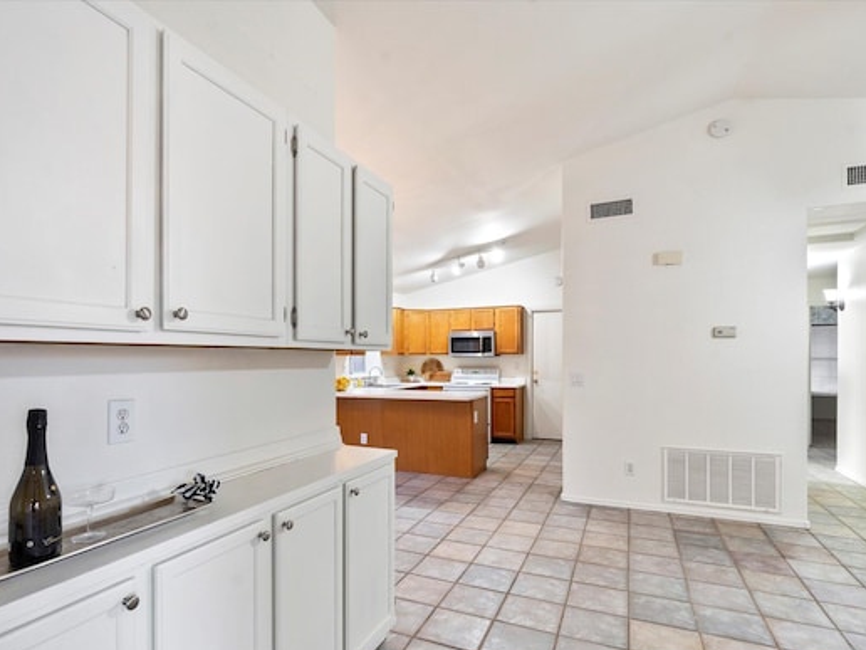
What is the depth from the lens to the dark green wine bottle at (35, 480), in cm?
100.9
